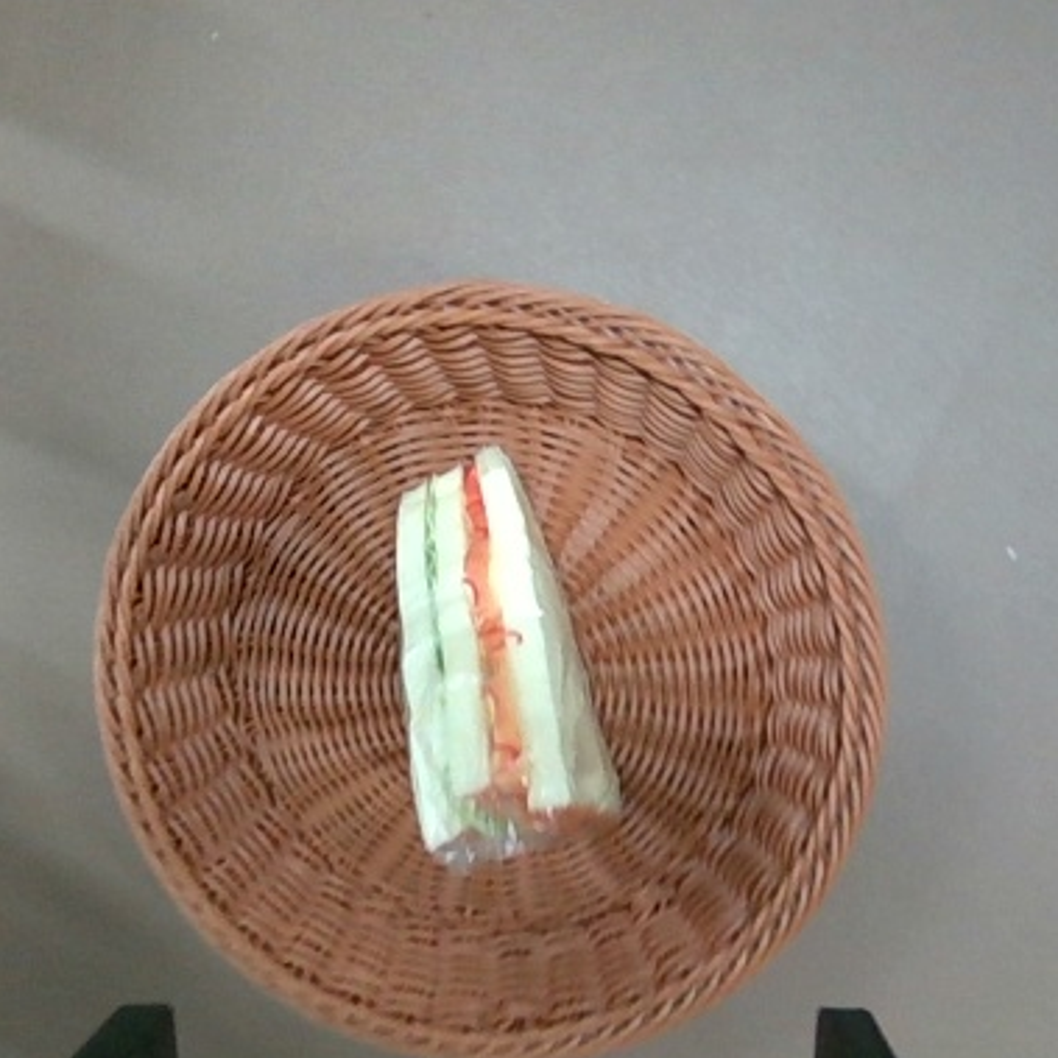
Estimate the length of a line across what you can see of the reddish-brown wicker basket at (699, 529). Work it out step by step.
True size: about 29.1 cm
Edges: (99, 672), (883, 672)
Size in pixels = 883 - 99 = 784 px
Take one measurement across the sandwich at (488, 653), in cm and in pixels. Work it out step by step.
True size: about 5.7 cm
Edges: (404, 679), (570, 629)
Size in pixels = sqrt((570 - 404)^2 + (679 - 629)^2) = 173 px
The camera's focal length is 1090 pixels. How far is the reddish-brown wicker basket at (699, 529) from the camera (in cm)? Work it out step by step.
Depth = focal length * true size / size in pixels = 1090 * 29.1 / 784 = 40.5 cm
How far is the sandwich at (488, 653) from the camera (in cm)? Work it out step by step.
Depth = focal length * true size / size in pixels = 1090 * 5.7 / 173 = 35.9 cm
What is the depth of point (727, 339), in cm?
42.1
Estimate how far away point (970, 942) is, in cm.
46.4
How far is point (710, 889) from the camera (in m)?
0.435
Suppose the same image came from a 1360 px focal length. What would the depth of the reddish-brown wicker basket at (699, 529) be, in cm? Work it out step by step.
Depth = focal length * true size / size in pixels = 1360 * 29.1 / 784 = 50.5 cm
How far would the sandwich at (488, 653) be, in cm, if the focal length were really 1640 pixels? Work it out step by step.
Depth = focal length * true size / size in pixels = 1640 * 5.7 / 173 = 54.0 cm
